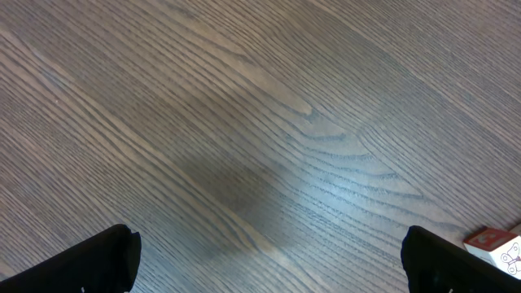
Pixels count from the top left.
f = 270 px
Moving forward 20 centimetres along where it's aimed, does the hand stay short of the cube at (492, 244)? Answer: No.
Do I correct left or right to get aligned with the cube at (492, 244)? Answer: Right.
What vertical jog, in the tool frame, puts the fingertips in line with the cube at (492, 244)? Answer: Down by 10.2 centimetres.
